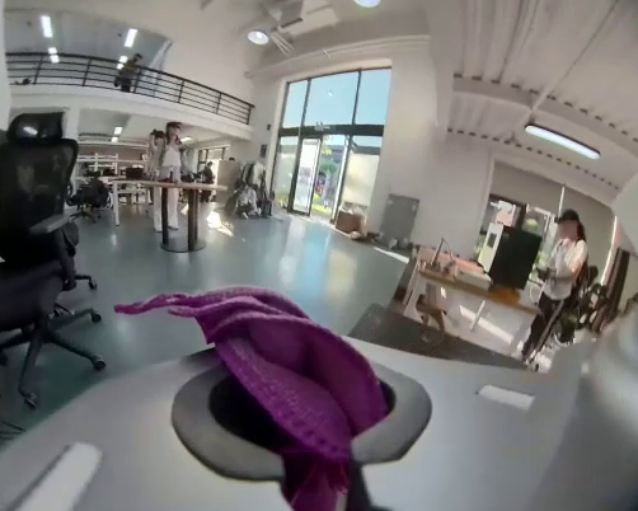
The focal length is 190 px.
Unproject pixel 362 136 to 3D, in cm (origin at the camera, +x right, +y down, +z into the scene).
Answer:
(108.4, -274.8, 400.1)

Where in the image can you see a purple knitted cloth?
(284,361)

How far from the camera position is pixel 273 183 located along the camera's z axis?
5.34 meters

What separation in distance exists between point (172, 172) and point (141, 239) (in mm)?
948

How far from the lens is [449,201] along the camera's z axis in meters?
3.31

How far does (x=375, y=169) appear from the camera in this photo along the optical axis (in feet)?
13.44

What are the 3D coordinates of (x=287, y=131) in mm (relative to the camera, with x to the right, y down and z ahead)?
(-814, -3504, 4736)

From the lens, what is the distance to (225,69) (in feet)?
11.13

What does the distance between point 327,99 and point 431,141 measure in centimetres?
281.7

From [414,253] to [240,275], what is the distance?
3.04 m

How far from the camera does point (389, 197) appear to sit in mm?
3806

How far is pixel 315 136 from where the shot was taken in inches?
176.14

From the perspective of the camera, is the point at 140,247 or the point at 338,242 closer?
the point at 140,247

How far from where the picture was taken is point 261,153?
16.352 feet

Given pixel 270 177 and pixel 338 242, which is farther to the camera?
pixel 270 177

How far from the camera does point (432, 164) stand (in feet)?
10.69

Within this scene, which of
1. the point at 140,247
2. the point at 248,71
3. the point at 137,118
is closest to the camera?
the point at 140,247

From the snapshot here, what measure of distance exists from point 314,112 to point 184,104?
3.30 m
